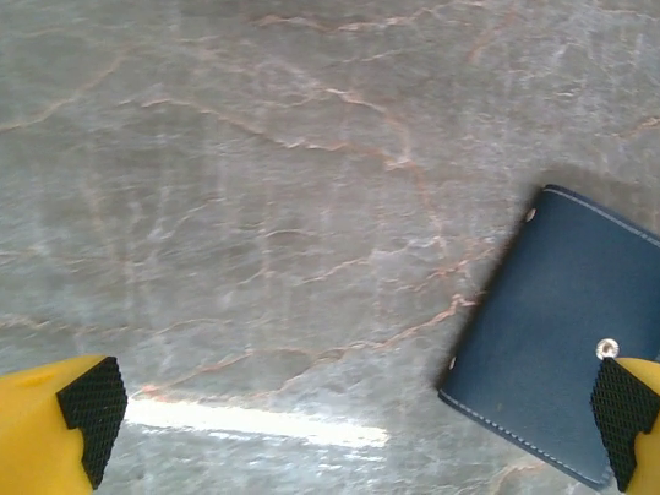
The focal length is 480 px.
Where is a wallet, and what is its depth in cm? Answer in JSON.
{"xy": [587, 287], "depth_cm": 20.1}
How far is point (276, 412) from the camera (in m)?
0.183
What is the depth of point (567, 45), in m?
0.215
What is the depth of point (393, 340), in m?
0.199
